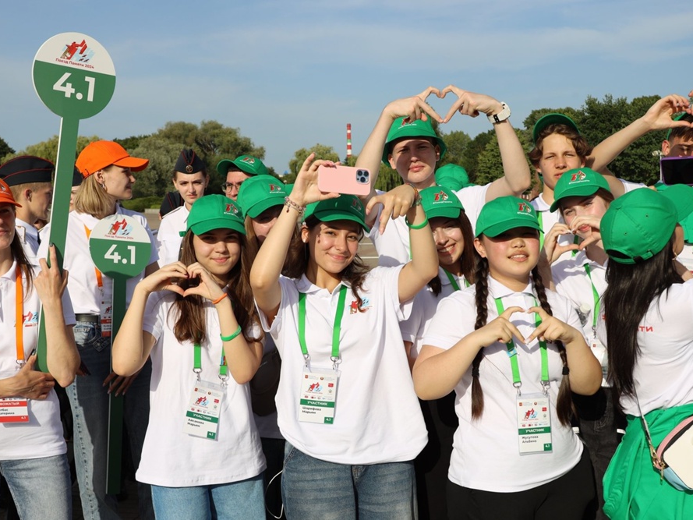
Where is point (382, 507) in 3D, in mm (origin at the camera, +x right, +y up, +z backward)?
(157, -1088, -3240)

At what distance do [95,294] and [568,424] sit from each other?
298 centimetres

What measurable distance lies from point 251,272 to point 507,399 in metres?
1.23

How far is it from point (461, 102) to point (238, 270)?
1.50 metres

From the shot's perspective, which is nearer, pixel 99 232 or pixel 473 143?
pixel 99 232

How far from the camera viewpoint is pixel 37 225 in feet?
25.1

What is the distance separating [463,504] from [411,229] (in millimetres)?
1222

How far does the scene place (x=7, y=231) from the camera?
3657 mm

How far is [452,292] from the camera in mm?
3625

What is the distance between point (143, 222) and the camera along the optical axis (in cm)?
478

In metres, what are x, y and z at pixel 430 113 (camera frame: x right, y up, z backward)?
(0.44, 0.76, -3.85)

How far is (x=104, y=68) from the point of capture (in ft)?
13.2

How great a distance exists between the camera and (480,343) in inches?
117

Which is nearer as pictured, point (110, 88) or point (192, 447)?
point (192, 447)

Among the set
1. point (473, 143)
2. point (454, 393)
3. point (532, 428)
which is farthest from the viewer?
point (473, 143)

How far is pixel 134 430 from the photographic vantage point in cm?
472

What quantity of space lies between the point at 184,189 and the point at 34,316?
316 centimetres

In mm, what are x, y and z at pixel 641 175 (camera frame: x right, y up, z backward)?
(15098, 4302, -37711)

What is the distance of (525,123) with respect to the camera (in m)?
63.0

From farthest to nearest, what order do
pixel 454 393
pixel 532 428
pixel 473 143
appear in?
pixel 473 143 > pixel 454 393 > pixel 532 428

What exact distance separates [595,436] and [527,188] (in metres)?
1.53

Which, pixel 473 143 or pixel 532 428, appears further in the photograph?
pixel 473 143

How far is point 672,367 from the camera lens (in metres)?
3.18
